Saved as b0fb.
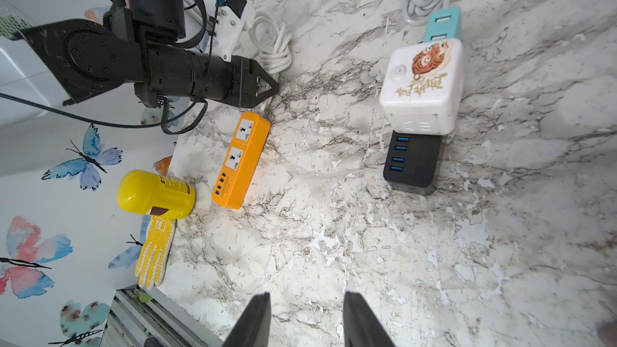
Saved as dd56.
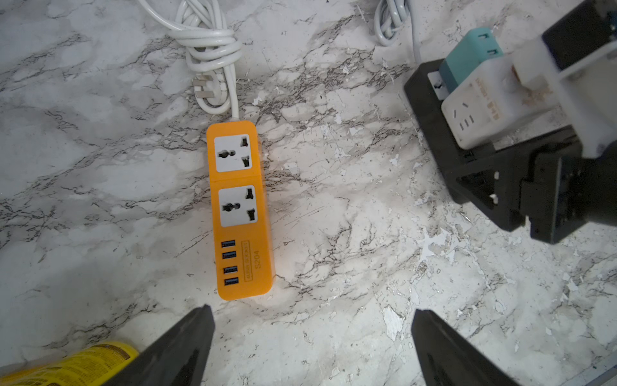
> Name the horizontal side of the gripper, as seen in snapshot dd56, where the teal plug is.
right
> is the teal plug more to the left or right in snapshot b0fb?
right
